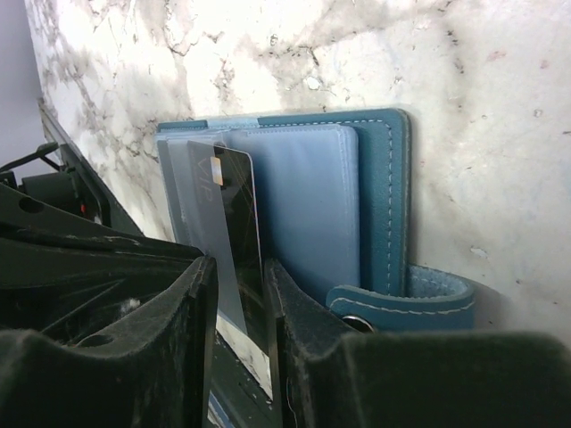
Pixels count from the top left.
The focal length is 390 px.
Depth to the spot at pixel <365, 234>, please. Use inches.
~4.5 in
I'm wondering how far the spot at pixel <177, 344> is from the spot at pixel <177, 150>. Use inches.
~4.9 in
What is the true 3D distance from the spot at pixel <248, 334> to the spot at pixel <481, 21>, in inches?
~5.7 in
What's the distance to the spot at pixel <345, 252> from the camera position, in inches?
~4.7 in
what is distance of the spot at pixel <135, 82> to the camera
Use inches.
~9.4 in
